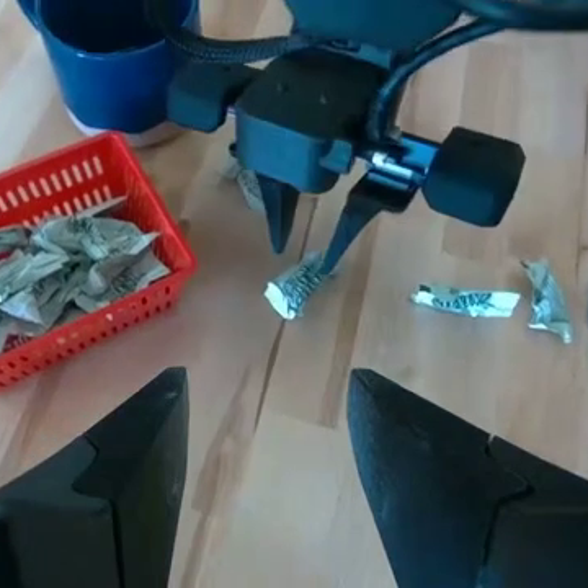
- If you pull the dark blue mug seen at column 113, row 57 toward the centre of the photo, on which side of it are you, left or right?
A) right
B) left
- A
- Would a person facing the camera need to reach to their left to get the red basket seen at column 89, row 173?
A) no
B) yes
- A
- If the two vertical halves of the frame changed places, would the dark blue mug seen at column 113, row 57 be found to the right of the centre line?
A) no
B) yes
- B
